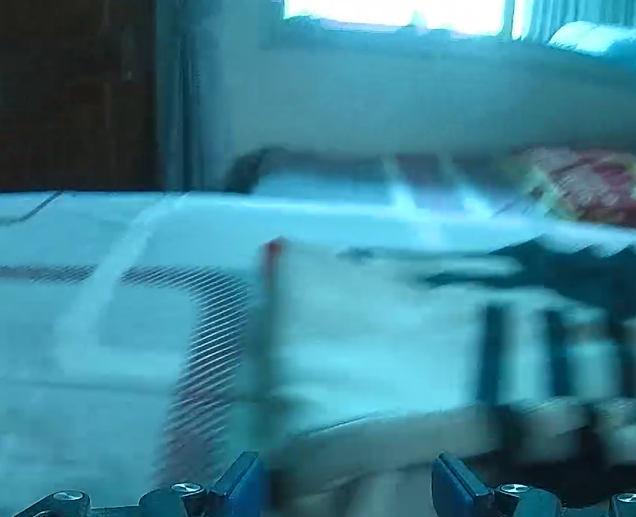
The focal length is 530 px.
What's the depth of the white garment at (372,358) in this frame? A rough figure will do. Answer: Close to 0.24 m.
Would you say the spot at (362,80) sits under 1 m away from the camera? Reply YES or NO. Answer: NO.
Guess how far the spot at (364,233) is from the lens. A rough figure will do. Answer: 0.41 m or so.
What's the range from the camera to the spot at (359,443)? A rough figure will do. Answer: 0.19 m, roughly.
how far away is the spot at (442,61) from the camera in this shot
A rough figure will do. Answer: Roughly 1.76 m.
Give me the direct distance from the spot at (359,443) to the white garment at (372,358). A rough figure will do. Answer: My estimate is 0.05 m.
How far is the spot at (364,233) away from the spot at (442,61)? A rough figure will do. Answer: ~1.56 m
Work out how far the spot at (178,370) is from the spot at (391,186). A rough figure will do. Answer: Around 1.32 m.
